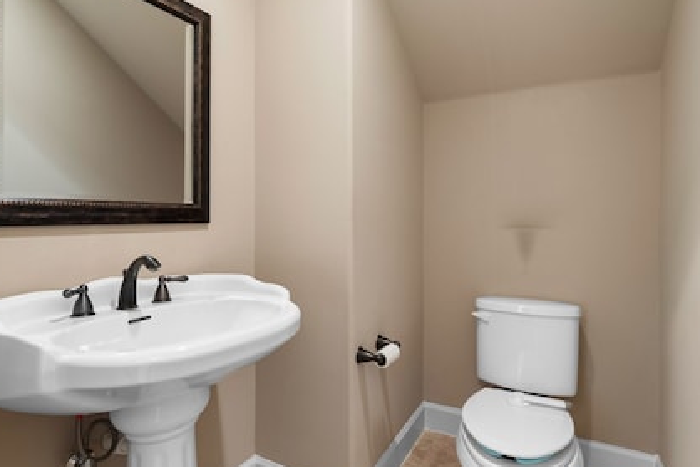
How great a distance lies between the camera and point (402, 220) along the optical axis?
168 centimetres

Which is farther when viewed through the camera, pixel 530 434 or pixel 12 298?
pixel 530 434

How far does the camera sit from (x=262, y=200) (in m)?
1.46

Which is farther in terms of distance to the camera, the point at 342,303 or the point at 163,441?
the point at 342,303

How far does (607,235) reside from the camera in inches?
59.5

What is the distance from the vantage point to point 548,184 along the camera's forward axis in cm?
162

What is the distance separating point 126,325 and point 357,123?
34.7 inches

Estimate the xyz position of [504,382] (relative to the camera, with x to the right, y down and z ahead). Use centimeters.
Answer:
(65, 61, 150)

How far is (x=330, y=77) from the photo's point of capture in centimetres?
126

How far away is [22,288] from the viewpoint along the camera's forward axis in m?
0.94

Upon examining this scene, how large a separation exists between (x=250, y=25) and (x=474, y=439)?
1666 millimetres

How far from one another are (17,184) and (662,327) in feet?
6.90

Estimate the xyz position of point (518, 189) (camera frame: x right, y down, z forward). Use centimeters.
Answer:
(79, -20, 168)

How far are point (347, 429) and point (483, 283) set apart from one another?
92cm

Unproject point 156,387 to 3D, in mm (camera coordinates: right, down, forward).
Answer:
(-337, 273, 695)

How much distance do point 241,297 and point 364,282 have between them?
424 millimetres

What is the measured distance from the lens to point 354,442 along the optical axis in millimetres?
1291

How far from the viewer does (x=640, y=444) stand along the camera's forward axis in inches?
57.7

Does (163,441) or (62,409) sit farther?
(163,441)

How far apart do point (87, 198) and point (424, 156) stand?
55.8 inches

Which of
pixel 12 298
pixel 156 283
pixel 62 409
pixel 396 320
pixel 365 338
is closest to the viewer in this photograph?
pixel 62 409

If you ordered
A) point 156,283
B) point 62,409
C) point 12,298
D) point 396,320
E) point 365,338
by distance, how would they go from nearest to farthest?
point 62,409, point 12,298, point 156,283, point 365,338, point 396,320

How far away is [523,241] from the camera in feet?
5.52
